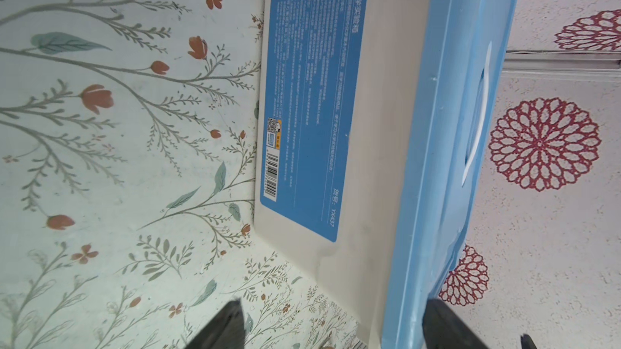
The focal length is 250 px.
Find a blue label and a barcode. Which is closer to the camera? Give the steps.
Blue label: pixel (317, 12), depth ≈ 18.8 cm
Barcode: pixel (271, 158), depth ≈ 24.0 cm
Comparison: 18.8 < 24.0
Closer: blue label
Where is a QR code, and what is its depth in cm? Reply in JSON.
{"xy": [274, 123], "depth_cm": 23.3}
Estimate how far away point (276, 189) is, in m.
0.241
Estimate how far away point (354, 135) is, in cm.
17.8
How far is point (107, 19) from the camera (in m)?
0.150
